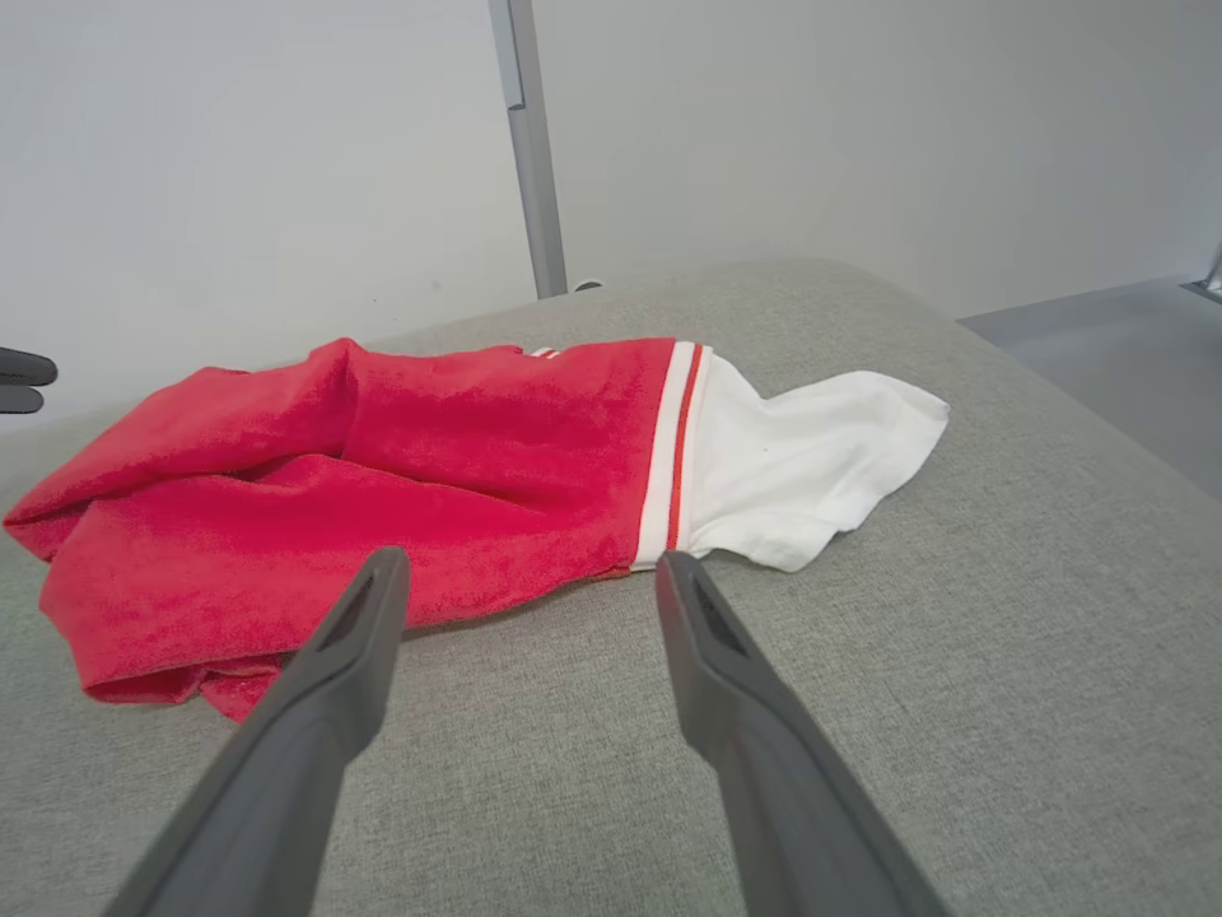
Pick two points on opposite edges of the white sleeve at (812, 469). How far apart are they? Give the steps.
True size ≈ 8.6 cm
Endpoints: (690, 454), (906, 481)
Size in the image = √((906 − 690)² + (481 − 454)²) = 218 px
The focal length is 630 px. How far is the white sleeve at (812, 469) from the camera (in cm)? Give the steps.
Depth = focal length × true size ÷ size in the image = 630 × 8.6 ÷ 218 = 24.9 cm
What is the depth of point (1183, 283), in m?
0.900
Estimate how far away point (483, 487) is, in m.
0.256
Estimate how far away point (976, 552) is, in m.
0.233
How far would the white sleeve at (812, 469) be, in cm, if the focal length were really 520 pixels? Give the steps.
Depth = focal length × true size ÷ size in the image = 520 × 8.6 ÷ 218 = 20.5 cm
